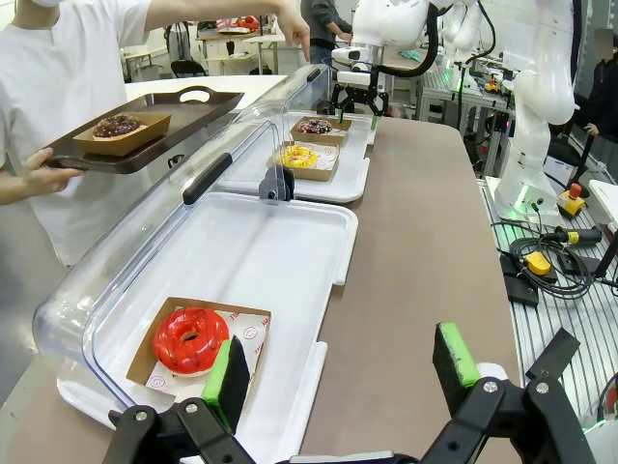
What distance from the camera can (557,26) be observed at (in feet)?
1.765

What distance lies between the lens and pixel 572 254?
71.4 cm

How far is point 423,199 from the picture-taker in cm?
67.6

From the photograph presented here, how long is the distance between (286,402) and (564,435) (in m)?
0.329

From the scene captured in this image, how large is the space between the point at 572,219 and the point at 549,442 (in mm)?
1105

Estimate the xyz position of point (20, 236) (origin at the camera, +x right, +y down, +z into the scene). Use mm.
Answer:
(-2207, -5, 2043)

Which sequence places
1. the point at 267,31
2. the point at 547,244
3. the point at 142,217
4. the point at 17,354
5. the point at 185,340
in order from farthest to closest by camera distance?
the point at 267,31 > the point at 17,354 > the point at 547,244 > the point at 185,340 > the point at 142,217

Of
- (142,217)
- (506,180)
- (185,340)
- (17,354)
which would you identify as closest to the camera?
(142,217)

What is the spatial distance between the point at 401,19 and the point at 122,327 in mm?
799

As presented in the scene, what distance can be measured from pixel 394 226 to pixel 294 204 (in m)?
0.182

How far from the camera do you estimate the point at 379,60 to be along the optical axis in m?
0.797

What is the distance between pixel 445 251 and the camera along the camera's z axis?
55.1 centimetres

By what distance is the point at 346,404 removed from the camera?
35.3 cm

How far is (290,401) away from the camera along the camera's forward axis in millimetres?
353

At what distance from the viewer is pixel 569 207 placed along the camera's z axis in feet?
2.825

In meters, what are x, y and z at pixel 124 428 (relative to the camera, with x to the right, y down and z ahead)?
(-0.054, 0.057, 0.083)

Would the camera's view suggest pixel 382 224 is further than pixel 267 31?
No

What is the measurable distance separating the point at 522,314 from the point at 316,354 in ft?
1.622

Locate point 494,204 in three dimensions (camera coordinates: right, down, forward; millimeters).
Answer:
(548, -96, 926)

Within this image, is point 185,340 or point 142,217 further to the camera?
point 185,340

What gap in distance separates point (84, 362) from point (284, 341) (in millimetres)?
247

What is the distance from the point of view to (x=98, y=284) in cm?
25.6

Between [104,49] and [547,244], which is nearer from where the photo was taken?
[104,49]
